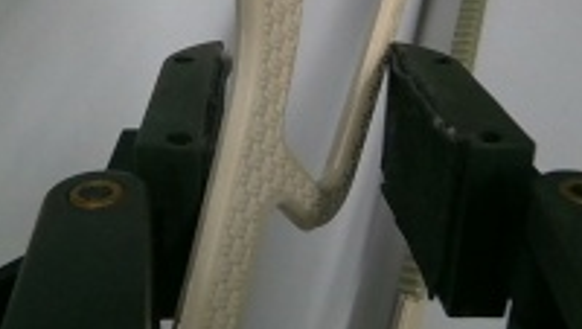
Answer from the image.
### Would the point at (507, 21) be farther from the viewpoint than the point at (114, 196)? Answer yes or no.
yes

### Do you think the point at (7, 45) or the point at (202, 272) is closer to the camera?
the point at (202, 272)

### i need the depth for the point at (254, 158)
(in mm)
81 millimeters

### What's the distance to the point at (274, 126) from the camera position, in mm?
84 millimeters

### The point at (501, 243) — depth, in mm?
83 millimeters

